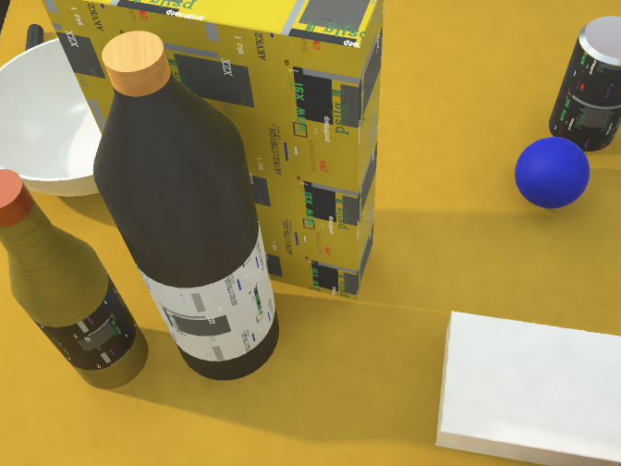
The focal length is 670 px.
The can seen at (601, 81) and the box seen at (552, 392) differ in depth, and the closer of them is the box.
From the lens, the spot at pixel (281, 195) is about 50.0 cm away.
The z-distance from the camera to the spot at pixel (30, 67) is 70.9 cm.
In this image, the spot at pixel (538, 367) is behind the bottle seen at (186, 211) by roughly 14.6 cm.
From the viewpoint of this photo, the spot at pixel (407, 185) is 66.9 cm away.
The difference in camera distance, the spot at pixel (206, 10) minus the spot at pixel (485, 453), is -12.8 cm.
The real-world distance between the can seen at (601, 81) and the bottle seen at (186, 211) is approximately 42.1 cm.
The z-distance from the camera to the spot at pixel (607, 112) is 62.9 cm.
